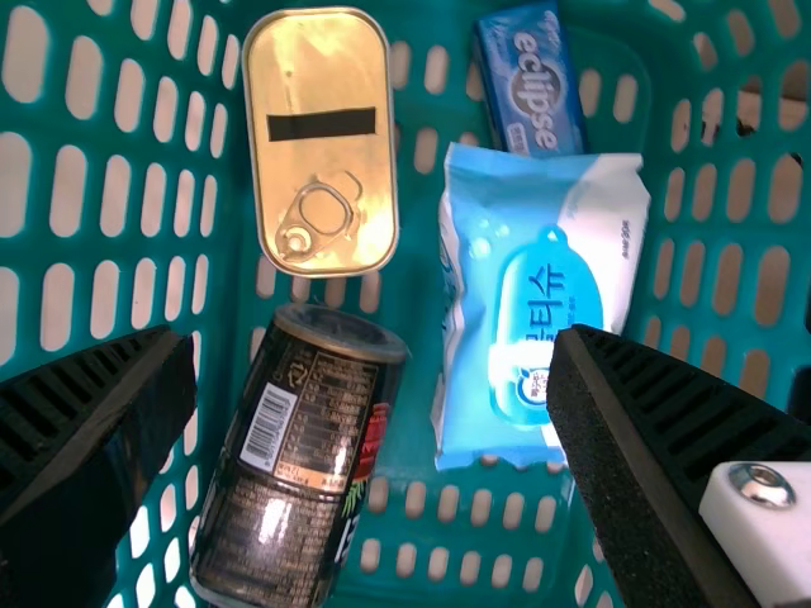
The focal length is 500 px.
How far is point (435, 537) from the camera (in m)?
0.270
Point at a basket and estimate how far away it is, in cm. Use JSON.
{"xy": [128, 222], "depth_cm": 16.4}
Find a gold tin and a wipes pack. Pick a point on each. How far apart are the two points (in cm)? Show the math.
Gold tin: at (313, 62), depth ≈ 18.7 cm
Wipes pack: at (541, 234), depth ≈ 19.3 cm
Difference in the image plane ≈ 11.0 cm
Depth difference = 19.3 - 18.7 = 0.6 cm
Distance = sqrt(difference in the image plane^2 + depth difference^2) = sqrt(11.0^2 + 0.6^2) = 11.0 cm
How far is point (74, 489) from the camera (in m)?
0.070
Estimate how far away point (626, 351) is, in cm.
10.2
